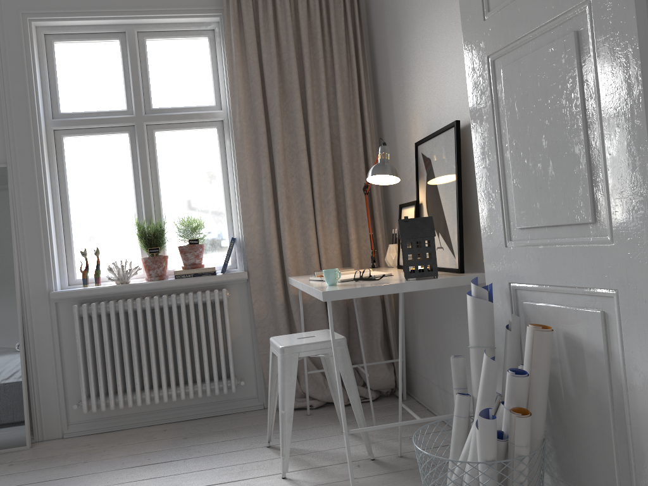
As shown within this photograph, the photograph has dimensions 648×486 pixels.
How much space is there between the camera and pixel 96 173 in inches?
131

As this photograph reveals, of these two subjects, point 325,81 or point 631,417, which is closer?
point 631,417

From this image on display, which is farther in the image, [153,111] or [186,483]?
[153,111]

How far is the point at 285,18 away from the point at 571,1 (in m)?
2.18

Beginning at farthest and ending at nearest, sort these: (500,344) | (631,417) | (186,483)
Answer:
(186,483)
(500,344)
(631,417)

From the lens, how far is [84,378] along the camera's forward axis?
3073 millimetres

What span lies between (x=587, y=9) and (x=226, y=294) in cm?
235

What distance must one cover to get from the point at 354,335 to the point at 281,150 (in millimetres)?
1176

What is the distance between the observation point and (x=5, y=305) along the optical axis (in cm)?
305

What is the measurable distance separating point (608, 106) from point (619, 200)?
0.23 meters

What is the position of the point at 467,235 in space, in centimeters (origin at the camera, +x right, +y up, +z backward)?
(60, 3, -237)

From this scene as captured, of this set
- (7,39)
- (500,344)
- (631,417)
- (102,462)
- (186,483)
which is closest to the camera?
(631,417)

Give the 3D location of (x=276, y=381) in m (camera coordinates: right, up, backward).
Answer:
(-0.23, -0.68, -2.69)

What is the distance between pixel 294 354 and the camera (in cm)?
239

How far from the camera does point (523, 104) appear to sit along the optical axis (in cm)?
164

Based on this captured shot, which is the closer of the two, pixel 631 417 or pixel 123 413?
pixel 631 417

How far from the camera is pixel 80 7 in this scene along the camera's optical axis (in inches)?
126

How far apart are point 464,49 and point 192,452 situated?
2.17 m

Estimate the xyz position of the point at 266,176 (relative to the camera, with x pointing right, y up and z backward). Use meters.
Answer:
(-0.33, 0.37, -3.24)

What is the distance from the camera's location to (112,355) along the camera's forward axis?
317 centimetres

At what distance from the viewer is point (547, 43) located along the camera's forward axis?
1532mm

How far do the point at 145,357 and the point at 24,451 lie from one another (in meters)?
0.77

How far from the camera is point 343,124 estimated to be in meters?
3.31
